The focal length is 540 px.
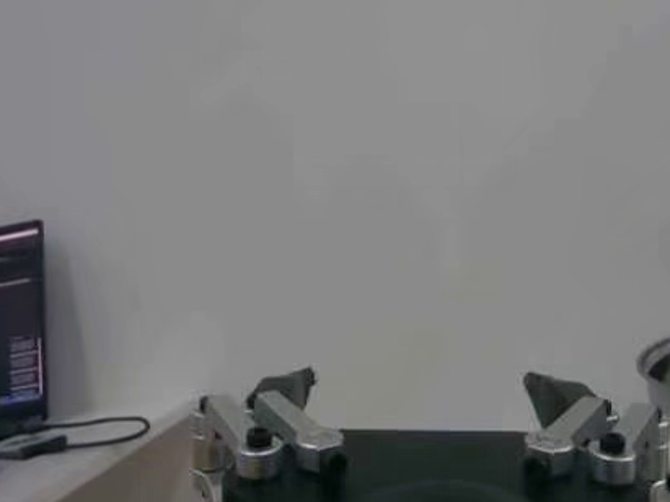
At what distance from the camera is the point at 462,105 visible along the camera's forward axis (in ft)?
2.13

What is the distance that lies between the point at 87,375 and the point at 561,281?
24.50 inches

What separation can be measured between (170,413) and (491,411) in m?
0.38

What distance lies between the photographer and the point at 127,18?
0.75m

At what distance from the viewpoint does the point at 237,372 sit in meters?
0.70

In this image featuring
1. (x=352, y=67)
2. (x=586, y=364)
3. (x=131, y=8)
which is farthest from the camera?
(x=131, y=8)

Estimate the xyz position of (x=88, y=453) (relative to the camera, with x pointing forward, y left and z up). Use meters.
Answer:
(0.521, 0.223, -0.186)

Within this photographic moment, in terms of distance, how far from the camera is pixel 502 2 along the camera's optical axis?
0.64 meters

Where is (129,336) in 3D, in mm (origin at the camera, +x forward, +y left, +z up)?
(737, 265, -112)

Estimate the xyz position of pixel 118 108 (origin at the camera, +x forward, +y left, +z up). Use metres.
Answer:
(0.751, 0.285, 0.190)

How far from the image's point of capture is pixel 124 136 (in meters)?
0.75

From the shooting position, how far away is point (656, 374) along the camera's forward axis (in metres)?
0.38

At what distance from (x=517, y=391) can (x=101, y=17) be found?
733mm

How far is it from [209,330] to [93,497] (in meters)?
0.27

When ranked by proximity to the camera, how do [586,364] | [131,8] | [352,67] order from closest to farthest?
[586,364]
[352,67]
[131,8]

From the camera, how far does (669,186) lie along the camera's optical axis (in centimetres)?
58.6

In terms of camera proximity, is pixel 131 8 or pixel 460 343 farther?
pixel 131 8

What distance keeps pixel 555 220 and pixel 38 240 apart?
2.142 feet

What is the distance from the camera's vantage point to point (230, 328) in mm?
707

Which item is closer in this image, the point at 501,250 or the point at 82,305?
the point at 501,250

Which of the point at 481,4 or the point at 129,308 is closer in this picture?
the point at 481,4

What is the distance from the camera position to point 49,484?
45.3 cm
